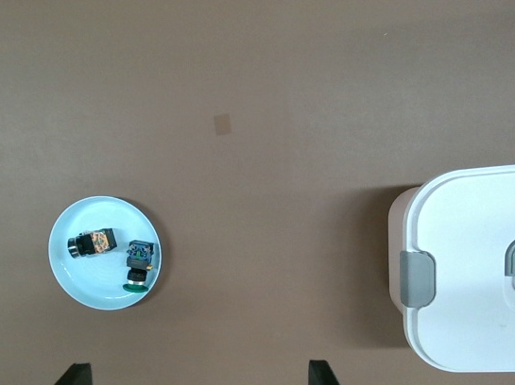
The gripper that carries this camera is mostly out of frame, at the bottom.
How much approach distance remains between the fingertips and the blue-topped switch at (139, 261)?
0.400 metres or so.
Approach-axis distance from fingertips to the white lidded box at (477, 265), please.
That'd be 0.241 metres.
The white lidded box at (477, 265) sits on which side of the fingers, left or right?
Should be right.
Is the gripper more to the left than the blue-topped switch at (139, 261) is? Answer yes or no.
no
